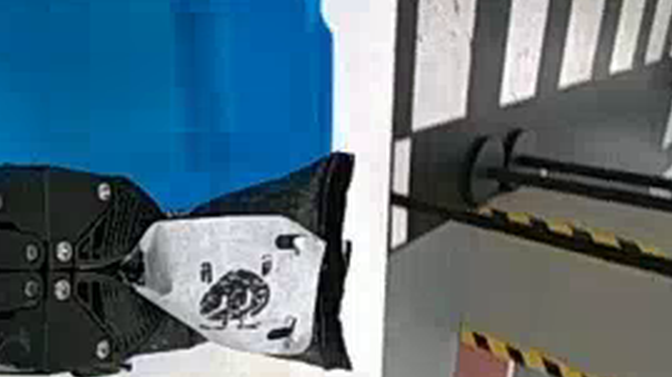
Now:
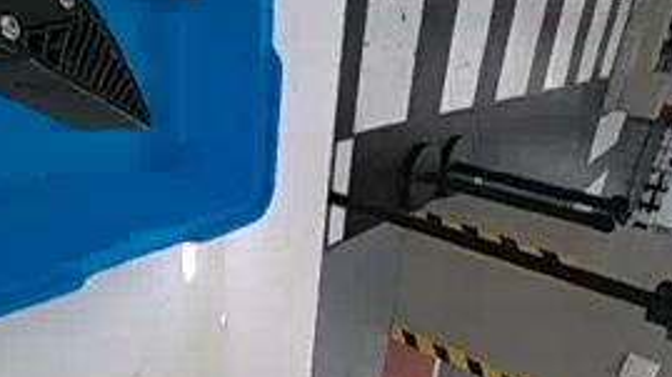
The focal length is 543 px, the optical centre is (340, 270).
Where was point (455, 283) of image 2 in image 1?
[527, 281]
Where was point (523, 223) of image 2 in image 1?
[597, 213]
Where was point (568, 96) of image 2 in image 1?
[636, 77]
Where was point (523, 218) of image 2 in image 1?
[597, 208]
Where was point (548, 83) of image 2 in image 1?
[614, 65]
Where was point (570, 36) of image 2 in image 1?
[637, 13]
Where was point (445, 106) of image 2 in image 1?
[506, 97]
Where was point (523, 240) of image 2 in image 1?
[597, 232]
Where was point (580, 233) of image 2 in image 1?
[662, 220]
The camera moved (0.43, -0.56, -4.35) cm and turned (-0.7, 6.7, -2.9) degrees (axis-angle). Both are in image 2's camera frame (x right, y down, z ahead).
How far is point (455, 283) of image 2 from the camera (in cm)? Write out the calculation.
In image 1: (527, 281)
Lens distortion: small
With the camera's turn undone = (527, 281) rotated by (0.7, -6.7, 2.9) degrees = (458, 282)
Shift in x = 458 − 455 = 3 px, too small to triangulate
Depth ≈ 264.2 cm
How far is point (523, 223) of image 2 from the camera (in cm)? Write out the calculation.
In image 1: (597, 213)
Lens distortion: small
With the camera's turn undone = (597, 213) rotated by (0.7, -6.7, 2.9) degrees = (526, 220)
Shift in x = 526 − 523 = 3 px, too small to triangulate
Depth ≈ 265.9 cm
